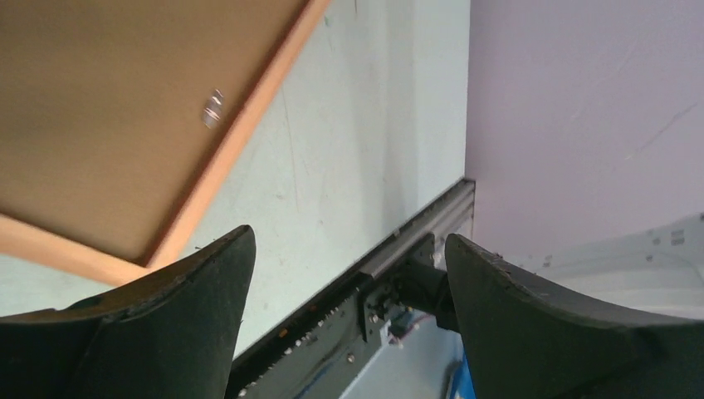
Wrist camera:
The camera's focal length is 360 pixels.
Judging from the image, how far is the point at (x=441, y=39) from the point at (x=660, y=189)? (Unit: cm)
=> 41.4 centimetres
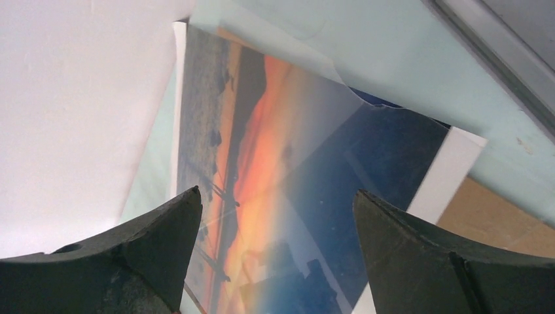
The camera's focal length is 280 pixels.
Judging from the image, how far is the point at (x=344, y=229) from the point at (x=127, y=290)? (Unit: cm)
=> 16.7 centimetres
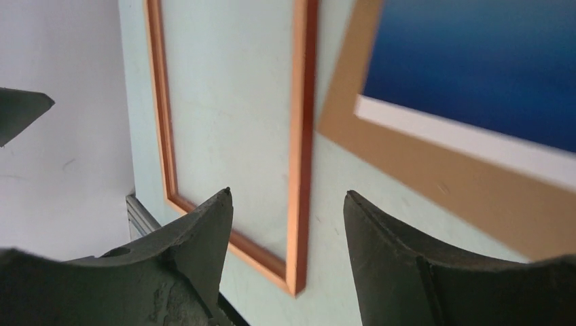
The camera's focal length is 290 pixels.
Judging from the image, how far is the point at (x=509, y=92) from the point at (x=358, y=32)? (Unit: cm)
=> 11.1 centimetres
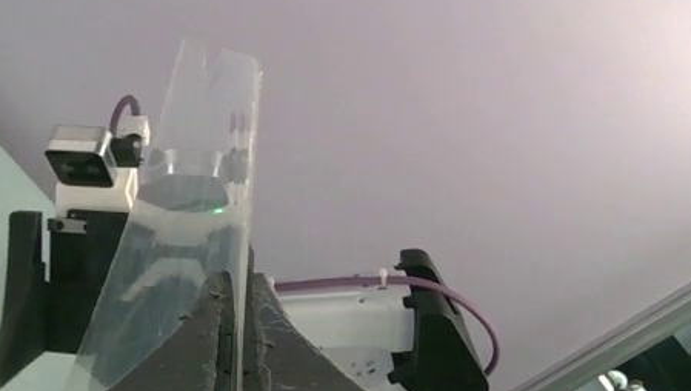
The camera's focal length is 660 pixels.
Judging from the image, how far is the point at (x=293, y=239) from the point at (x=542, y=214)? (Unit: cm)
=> 33.7 centimetres
